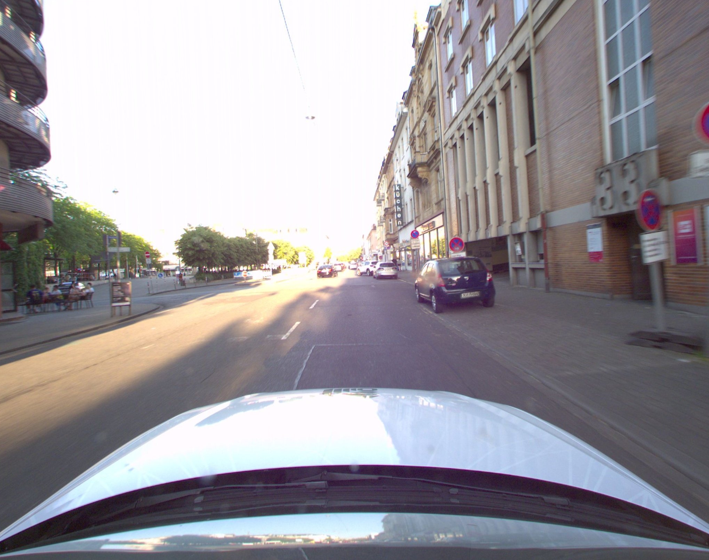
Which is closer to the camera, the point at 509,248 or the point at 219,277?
the point at 509,248

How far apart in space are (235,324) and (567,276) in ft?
32.1

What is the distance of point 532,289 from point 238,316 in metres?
10.2

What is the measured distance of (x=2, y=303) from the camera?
479 inches

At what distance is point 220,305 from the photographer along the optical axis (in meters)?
14.6

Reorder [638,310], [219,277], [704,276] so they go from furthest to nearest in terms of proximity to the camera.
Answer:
[219,277]
[638,310]
[704,276]

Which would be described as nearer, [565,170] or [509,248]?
[565,170]

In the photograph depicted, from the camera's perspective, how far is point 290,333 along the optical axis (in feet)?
24.2

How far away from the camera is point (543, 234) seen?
10.9 meters

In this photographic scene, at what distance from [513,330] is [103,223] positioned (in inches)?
2642

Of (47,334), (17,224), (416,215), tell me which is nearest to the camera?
(47,334)

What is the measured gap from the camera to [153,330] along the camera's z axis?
919cm

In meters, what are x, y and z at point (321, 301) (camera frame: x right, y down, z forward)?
(-1.29, 0.81, 13.17)

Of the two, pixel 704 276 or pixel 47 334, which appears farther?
pixel 47 334

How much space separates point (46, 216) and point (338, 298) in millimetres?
11750

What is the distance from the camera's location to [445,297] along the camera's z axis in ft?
30.6

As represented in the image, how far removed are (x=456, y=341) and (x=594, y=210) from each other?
547 cm

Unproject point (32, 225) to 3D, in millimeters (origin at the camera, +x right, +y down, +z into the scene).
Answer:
(-13640, -2295, 13742)

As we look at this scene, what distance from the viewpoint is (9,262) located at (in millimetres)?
14125

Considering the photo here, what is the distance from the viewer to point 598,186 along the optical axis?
8.34m

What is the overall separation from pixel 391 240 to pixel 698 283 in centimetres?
4304

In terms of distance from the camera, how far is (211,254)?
42100 millimetres

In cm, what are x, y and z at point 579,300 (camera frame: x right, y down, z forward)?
(592, 50, 910)
